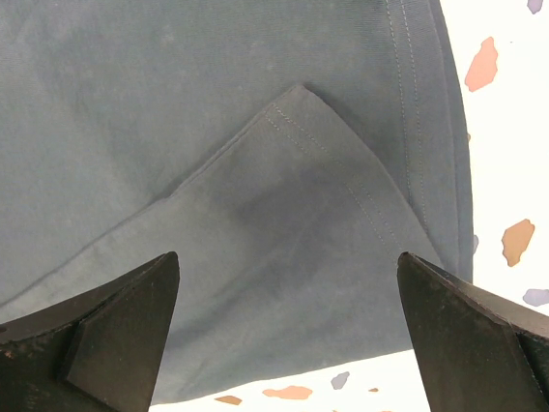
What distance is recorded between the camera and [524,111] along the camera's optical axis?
168 mm

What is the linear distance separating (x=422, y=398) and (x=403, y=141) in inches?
6.22

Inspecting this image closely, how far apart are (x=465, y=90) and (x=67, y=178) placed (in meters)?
0.20

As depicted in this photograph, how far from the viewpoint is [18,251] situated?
220 millimetres

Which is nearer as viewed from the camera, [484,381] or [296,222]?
[484,381]

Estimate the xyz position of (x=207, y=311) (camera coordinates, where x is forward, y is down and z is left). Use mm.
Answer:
(219, 61, 39)

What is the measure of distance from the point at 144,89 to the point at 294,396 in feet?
0.64

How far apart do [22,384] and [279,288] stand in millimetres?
153

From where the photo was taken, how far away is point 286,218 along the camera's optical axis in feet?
0.64

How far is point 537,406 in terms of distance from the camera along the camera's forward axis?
0.06 metres

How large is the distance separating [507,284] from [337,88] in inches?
5.39

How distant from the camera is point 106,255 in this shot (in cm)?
21.4

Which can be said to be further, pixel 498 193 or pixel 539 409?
pixel 498 193

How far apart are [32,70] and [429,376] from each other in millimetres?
214

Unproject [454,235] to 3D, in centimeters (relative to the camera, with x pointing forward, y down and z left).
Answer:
(19.0, 1.5, -9.2)

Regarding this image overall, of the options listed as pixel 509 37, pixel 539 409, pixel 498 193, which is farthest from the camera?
pixel 498 193

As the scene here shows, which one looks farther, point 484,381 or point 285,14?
point 285,14

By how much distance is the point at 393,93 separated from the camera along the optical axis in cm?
17.2

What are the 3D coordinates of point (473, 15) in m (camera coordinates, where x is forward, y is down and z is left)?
(0.159, -0.081, -0.085)

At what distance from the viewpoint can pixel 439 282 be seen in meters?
0.11

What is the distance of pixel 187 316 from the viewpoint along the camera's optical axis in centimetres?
22.2

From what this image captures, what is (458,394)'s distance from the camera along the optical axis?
93mm

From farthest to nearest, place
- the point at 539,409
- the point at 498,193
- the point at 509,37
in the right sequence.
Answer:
the point at 498,193 > the point at 509,37 > the point at 539,409
